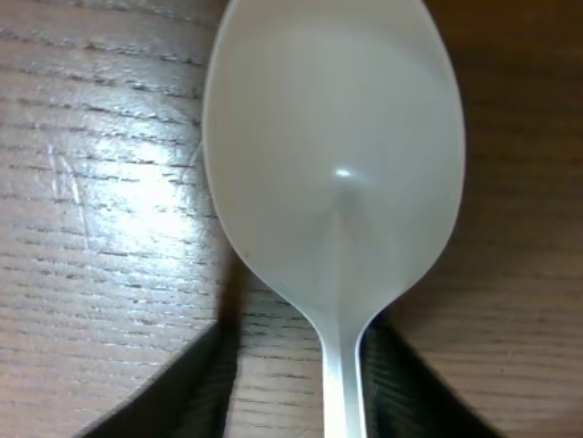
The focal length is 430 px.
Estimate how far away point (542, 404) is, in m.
0.11
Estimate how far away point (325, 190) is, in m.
0.07
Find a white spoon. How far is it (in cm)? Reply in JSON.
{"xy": [334, 141], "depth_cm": 6.9}
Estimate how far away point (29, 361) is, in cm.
10.2
